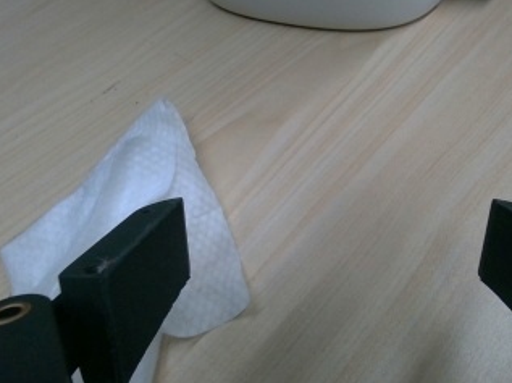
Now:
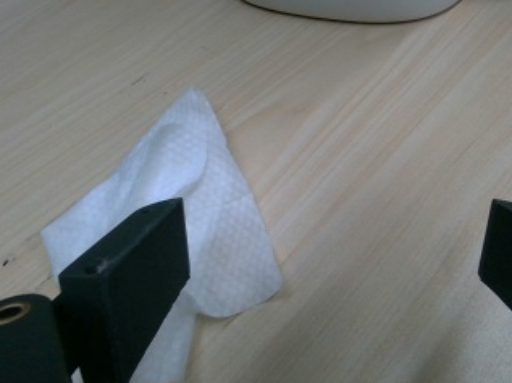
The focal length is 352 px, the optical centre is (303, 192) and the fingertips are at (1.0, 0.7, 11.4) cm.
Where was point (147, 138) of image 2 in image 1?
[113, 151]
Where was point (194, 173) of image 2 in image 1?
[162, 187]
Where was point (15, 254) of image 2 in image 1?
out of view
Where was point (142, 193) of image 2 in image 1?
[107, 208]
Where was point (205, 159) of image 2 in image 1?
[174, 172]
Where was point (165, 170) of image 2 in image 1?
[132, 184]
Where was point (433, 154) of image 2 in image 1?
[406, 164]
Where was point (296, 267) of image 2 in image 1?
[265, 282]
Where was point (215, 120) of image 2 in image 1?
[185, 132]
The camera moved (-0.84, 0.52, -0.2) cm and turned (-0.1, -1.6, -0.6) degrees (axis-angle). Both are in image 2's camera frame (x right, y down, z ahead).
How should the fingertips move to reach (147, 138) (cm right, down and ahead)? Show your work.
Match in image 1: (113, 151)
Lens distortion: small
Without the rotation = (113, 151) rotated by (0.1, 1.6, 0.6) degrees = (126, 149)
Shift in x = 126 - 147 = -21 px
Pixels from centre = 126 - 303 = -177 px
Depth = (focal length · move right - pixels from centre · move ahead) / shift = (352 · (-0.84) - (-177) · (-0.2)) / (-21) = (-295.68 - 35.4) / (-21) = -331.08 / (-21) = 15.8 cm
Right of the camera = (x - centre x) · depth / focal length = (147 - 303) · 15.8 / 352 = -7.0 cm
Down from the camera = (y - centre y) · depth / focal length = (138 - 192) · 15.8 / 352 = -2.4 cm
From the fingertips = (right, down, depth) - fingertips = (-7.0, -2.4, 15.8) - (1.0, 0.7, 11.4) = (-8.0, -3.1, 4.4) cm
Between the fingers? no
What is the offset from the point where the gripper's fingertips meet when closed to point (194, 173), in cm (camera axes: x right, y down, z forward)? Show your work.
Match in image 1: (162, 187)
Lens distortion: small
Without the rotation = (162, 187) rotated by (0.1, 1.6, 0.6) degrees = (173, 185)
Shift in x = 173 - 194 = -21 px
Pixels from centre = 173 - 303 = -130 px
Depth = (focal length · move right - pixels from centre · move ahead) / shift = (352 · (-0.84) - (-130) · (-0.2)) / (-21) = (-295.68 - 26) / (-21) = -321.68 / (-21) = 15.3 cm
Right of the camera = (x - centre x) · depth / focal length = (194 - 303) · 15.3 / 352 = -4.7 cm
Down from the camera = (y - centre y) · depth / focal length = (173 - 192) · 15.3 / 352 = -0.8 cm
From the fingertips = (right, down, depth) - fingertips = (-4.7, -0.8, 15.3) - (1.0, 0.7, 11.4) = (-5.7, -1.5, 3.9) cm
Between the fingers? no
